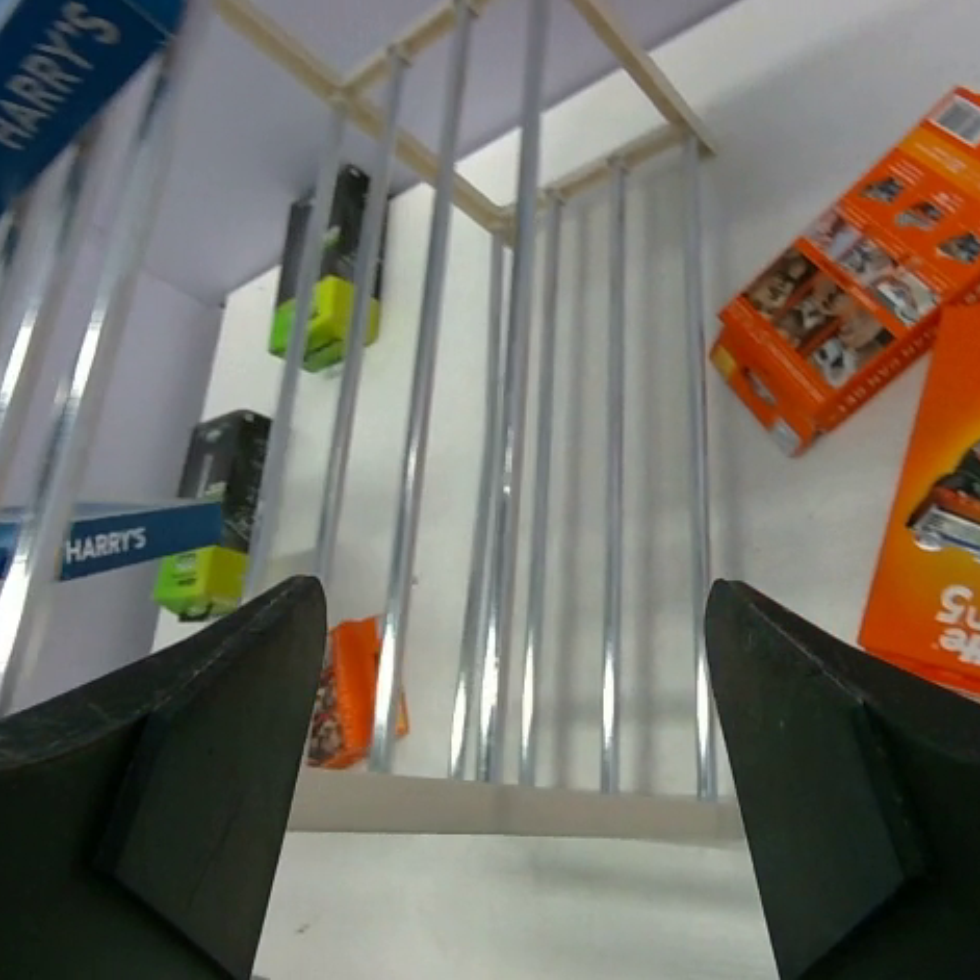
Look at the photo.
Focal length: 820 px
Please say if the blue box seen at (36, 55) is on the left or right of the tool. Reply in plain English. To grasp the blue box seen at (36, 55), the jaws have to slide left.
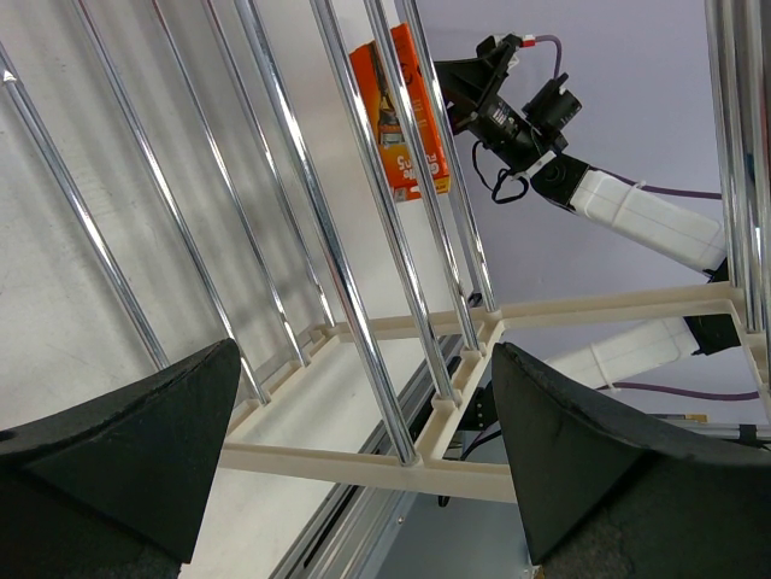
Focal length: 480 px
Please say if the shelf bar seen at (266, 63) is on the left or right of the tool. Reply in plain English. To grasp the shelf bar seen at (266, 63), the jaws have to slide left.
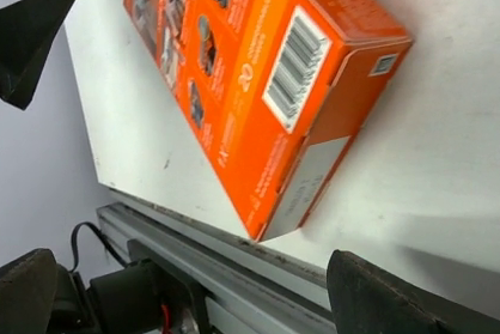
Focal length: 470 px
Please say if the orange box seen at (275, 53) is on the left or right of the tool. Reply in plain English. To grasp the orange box seen at (275, 53), the jaws have to slide right.
